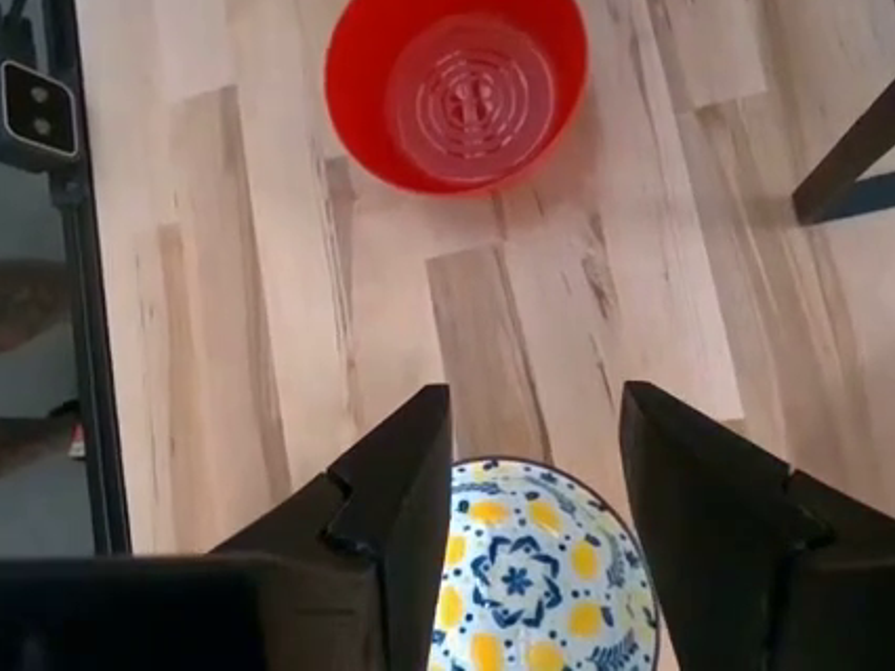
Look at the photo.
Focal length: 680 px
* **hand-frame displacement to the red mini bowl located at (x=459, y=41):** 22 millimetres to the left; 56 millimetres up; 275 millimetres forward
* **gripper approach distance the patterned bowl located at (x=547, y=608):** 139 millimetres
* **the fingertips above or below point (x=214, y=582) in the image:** Above
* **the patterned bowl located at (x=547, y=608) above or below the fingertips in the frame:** Below
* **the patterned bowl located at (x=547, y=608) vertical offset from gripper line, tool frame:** 181 millimetres down
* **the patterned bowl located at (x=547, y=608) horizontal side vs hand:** Right
